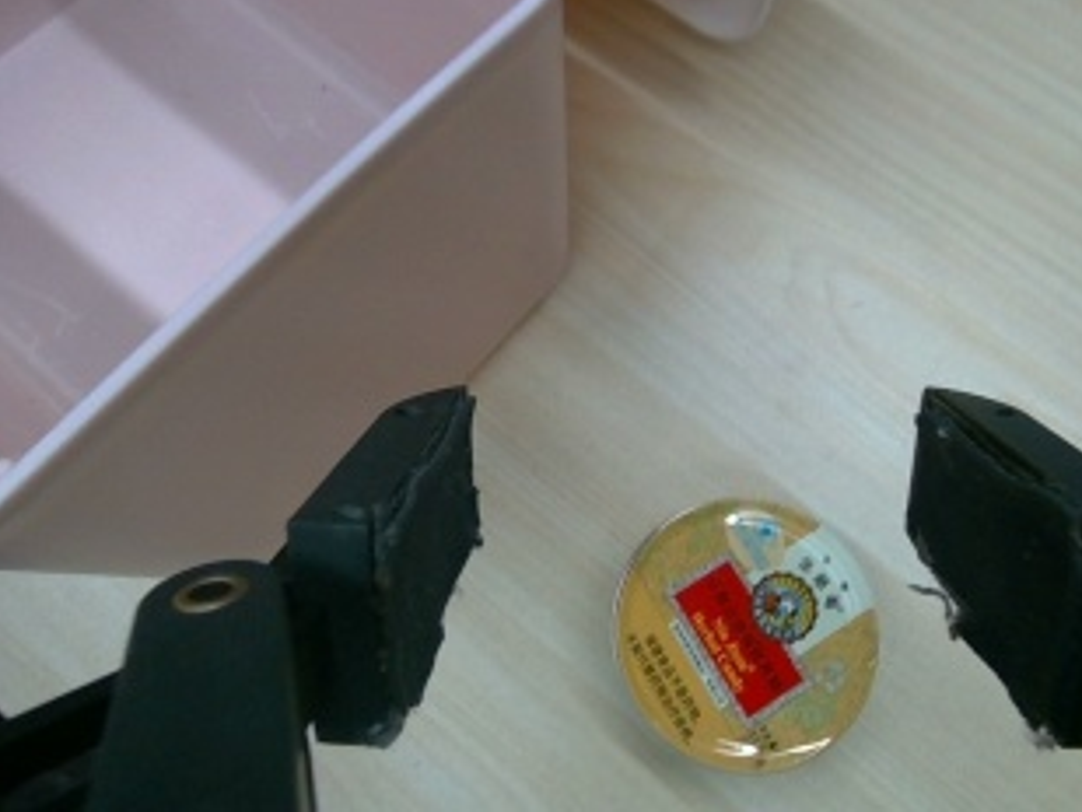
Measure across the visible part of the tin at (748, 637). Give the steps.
Real span ≈ 6.8 cm
Endpoints: (618, 637), (877, 637)
Span in pixels = 877 - 618 = 259 px
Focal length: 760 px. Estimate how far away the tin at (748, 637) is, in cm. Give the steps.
Distance from the camera = focal length × real span / span in pixels = 760 × 6.8 / 259 = 20.0 cm
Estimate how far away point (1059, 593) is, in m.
0.07
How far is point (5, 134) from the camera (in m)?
0.26
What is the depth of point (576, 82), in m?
0.27
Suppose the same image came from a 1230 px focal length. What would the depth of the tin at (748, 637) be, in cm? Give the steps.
Distance from the camera = focal length × real span / span in pixels = 1230 × 6.8 / 259 = 32.3 cm
